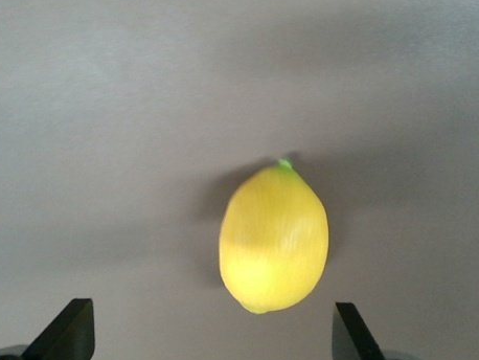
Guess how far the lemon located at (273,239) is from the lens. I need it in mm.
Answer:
Roughly 214 mm from the viewpoint.
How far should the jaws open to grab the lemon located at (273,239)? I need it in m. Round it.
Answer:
I'd estimate 0.07 m.
